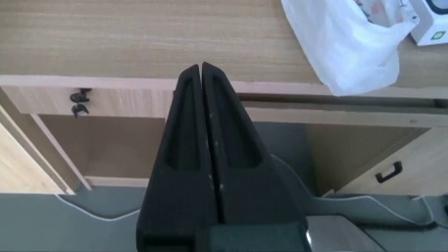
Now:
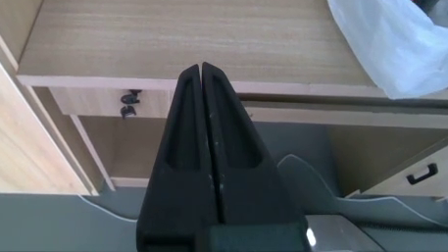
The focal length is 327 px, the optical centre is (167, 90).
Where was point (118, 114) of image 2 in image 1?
[70, 112]
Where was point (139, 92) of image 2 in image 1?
[88, 91]
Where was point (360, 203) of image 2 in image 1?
[336, 202]
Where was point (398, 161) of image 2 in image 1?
[365, 159]
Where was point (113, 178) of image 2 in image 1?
[88, 178]
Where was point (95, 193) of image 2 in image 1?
[71, 192]
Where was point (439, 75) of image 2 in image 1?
[383, 72]
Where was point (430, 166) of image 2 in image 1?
[396, 164]
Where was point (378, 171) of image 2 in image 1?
[350, 169]
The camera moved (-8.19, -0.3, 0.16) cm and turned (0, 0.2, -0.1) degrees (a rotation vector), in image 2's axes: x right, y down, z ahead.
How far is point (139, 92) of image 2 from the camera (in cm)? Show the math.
Match in image 1: (88, 91)
Lens distortion: small
Without the rotation = (88, 91) rotated by (0, -0.2, 0.1) degrees = (87, 91)
Shift in x = 87 - 139 = -52 px
Pixels from centre = 87 - 167 = -80 px
Depth = (focal length * move right - pixels from centre * move ahead) / shift = (327 * (-8.19) - (-80) * 0.16) / (-52) = (-2678.13 - (-12.8)) / (-52) = -2665.33 / (-52) = 51.3 cm
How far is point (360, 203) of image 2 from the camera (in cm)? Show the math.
Match in image 1: (336, 202)
Lens distortion: small
Without the rotation = (336, 202) rotated by (0, -0.2, 0.1) degrees = (334, 202)
Shift in x = 334 - 360 = -26 px
Pixels from centre = 334 - 167 = 167 px
Depth = (focal length * move right - pixels from centre * move ahead) / shift = (327 * (-8.19) - 167 * 0.16) / (-26) = (-2678.13 - 26.72) / (-26) = -2704.85 / (-26) = 104.0 cm
